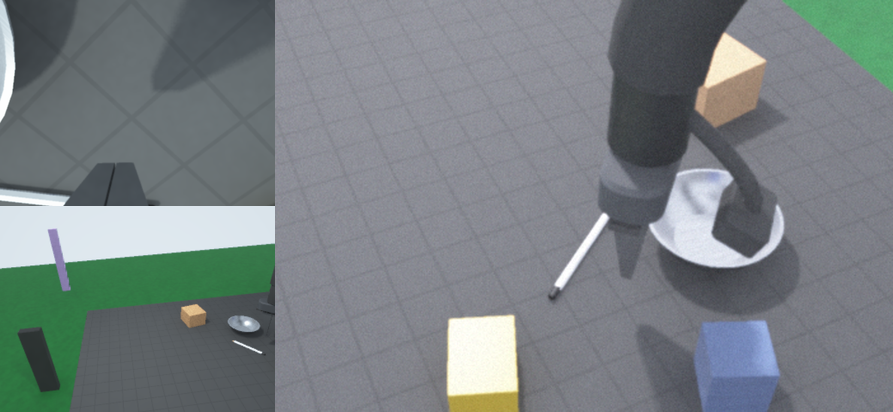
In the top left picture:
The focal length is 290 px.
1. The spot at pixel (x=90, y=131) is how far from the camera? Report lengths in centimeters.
~17 centimeters
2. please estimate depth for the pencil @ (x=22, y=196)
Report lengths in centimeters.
~18 centimeters
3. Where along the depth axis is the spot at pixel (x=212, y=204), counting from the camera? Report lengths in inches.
~7 inches
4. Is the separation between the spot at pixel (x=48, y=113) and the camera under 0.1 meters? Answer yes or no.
No
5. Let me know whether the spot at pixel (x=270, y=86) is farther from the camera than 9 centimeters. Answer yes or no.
Yes
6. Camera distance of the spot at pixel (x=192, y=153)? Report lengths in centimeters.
~17 centimeters
